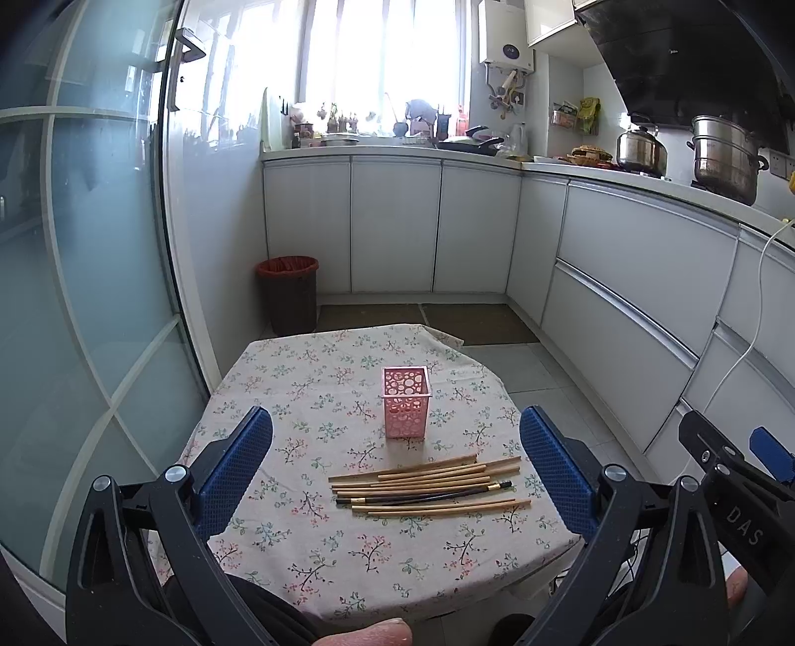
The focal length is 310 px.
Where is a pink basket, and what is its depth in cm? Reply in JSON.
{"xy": [404, 384], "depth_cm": 51.1}
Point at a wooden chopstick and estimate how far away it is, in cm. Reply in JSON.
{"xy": [462, 458], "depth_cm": 44.8}
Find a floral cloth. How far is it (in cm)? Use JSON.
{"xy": [346, 568], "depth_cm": 28.4}
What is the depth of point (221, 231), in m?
0.82
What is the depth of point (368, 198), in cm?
125.3
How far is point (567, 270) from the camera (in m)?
1.00
